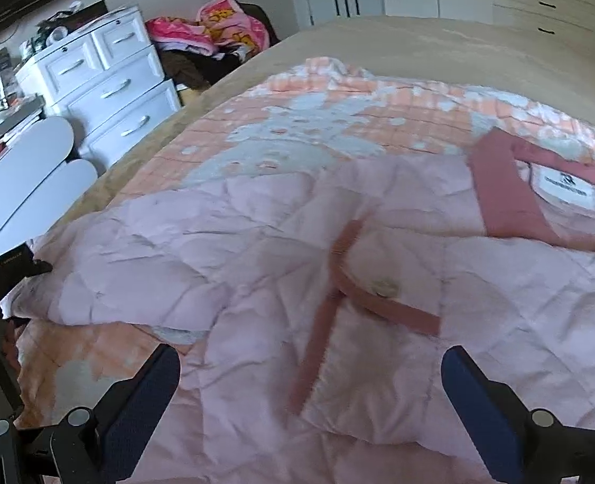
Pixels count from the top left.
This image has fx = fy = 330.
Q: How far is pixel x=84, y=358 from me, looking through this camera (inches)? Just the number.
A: 10.0
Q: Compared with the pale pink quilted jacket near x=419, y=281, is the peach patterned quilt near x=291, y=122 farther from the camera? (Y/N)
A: Y.
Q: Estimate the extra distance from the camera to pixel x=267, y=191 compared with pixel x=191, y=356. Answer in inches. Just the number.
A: 3.7
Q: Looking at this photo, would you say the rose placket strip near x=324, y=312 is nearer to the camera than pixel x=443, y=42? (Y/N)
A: Y.
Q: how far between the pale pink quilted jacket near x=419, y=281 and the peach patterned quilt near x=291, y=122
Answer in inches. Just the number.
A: 14.1
